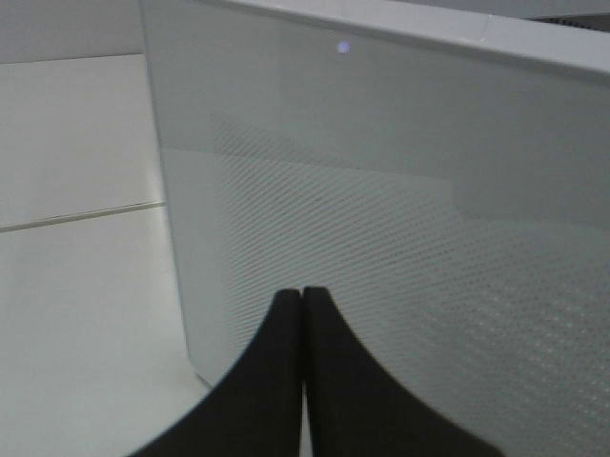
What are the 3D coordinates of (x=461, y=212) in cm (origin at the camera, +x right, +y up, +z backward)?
(4.7, -0.1, -13.8)

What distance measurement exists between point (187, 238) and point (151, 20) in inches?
4.44

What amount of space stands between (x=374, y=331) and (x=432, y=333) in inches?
1.07

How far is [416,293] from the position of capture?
0.532 ft

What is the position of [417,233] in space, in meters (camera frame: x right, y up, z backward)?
(0.037, -0.008, -0.152)

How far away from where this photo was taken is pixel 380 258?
167 millimetres

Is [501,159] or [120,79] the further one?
[120,79]

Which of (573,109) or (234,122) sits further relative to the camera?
(234,122)

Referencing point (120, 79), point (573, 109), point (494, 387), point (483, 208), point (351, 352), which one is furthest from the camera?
point (120, 79)

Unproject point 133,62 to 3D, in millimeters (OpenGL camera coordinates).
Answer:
(-310, 267, -869)

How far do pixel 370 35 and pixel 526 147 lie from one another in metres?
0.052

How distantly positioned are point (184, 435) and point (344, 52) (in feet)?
0.372

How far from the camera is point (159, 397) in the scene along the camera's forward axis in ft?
1.052

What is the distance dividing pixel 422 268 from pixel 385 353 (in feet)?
0.159

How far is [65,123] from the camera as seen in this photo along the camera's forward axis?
26.58 inches

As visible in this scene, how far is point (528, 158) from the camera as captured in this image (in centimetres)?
12.0

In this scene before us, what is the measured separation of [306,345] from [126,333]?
12.24 inches

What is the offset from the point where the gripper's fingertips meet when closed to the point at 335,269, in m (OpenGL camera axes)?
(0.013, 0.007, -0.066)

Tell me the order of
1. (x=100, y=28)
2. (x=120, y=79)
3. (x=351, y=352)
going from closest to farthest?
(x=351, y=352), (x=100, y=28), (x=120, y=79)

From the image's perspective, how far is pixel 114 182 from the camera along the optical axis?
55.6cm

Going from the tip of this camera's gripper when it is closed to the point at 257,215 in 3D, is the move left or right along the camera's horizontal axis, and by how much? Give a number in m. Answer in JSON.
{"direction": "left", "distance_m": 0.020}

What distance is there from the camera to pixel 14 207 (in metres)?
0.512

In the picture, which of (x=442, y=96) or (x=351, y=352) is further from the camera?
(x=442, y=96)

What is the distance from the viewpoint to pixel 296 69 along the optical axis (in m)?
0.155

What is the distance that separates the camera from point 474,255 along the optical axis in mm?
141

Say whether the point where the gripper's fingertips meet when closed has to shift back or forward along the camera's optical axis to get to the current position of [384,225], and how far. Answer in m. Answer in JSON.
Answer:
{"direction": "forward", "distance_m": 0.039}

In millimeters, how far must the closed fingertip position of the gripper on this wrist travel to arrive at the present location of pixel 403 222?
54
